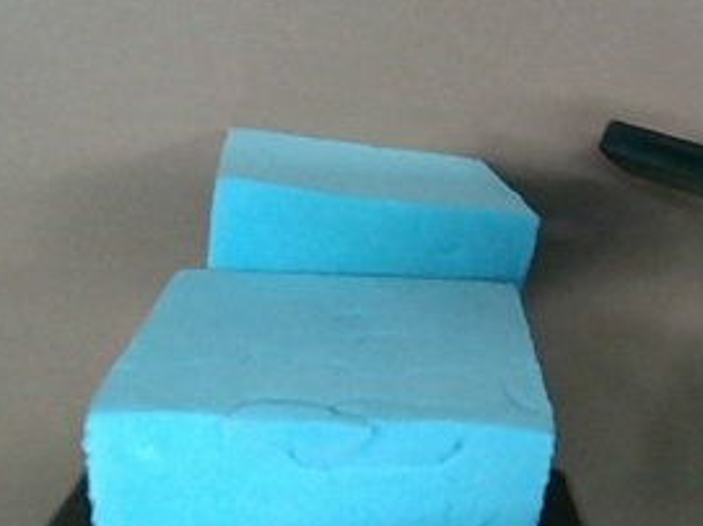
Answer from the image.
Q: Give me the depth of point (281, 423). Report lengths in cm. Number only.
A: 12.3
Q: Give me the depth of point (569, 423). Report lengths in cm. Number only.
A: 27.1
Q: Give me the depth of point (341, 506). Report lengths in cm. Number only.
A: 12.7
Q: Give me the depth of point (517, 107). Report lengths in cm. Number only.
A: 24.6
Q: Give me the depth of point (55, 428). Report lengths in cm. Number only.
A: 26.0
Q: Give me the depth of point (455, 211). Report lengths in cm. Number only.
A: 18.9
